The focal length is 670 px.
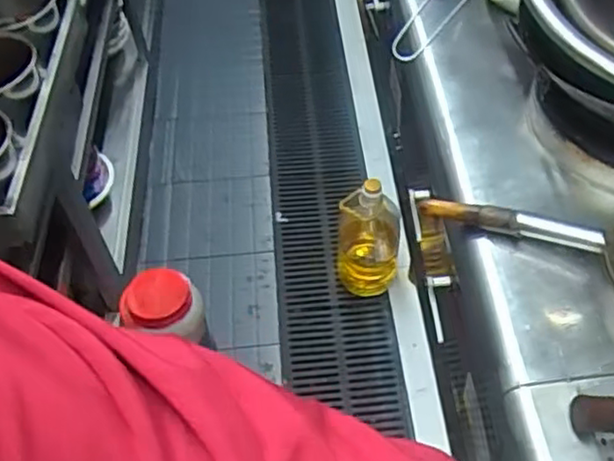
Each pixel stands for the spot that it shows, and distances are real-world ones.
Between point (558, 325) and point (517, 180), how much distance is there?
236mm

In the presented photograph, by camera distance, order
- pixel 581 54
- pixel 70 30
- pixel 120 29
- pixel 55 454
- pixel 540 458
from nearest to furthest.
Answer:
pixel 55 454 → pixel 540 458 → pixel 581 54 → pixel 70 30 → pixel 120 29

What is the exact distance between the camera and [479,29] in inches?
50.91

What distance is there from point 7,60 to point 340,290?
3.289 ft

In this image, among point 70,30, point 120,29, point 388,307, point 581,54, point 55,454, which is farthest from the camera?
point 120,29

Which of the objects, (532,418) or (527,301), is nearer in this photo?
(532,418)

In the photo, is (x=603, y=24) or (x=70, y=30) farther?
(x=70, y=30)

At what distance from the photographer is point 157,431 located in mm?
262

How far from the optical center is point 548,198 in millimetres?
939

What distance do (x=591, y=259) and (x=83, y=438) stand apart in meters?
0.741

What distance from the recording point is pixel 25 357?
0.798 feet

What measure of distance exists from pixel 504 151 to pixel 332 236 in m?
0.966

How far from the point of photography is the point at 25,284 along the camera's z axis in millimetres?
277

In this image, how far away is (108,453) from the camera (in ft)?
0.817

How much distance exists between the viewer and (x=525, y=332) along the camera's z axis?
78.7cm

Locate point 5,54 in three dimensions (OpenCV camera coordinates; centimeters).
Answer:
(-45.0, -26.3, 105.3)

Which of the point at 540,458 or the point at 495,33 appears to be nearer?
the point at 540,458

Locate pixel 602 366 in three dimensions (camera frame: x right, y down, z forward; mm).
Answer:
(343, 158, 746)

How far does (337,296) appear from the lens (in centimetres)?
178.6

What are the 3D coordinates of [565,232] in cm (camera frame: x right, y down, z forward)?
(33.4, 0.3, 83.8)

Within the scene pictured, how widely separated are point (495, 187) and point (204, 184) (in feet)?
4.184

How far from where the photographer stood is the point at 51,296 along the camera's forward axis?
277 millimetres

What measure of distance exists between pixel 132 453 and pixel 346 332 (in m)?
1.510
